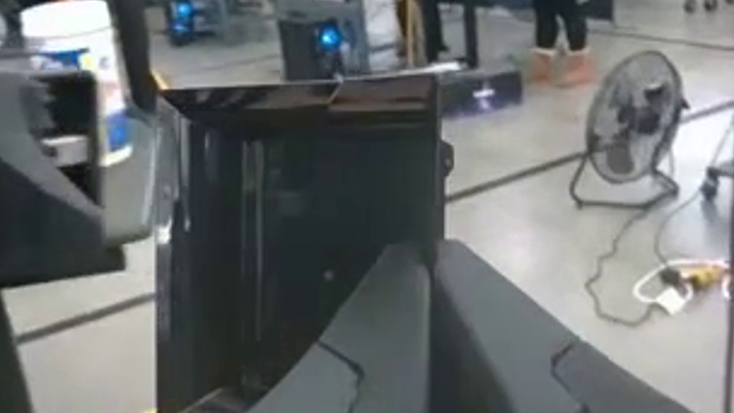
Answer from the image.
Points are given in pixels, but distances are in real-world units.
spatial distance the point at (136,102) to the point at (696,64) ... 14.2ft
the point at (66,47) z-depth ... 3.2ft
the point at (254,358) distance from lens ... 0.5ft
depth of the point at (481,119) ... 14.5ft
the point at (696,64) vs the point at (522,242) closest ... the point at (522,242)
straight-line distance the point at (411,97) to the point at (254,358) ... 0.2ft
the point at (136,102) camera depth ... 4.0ft
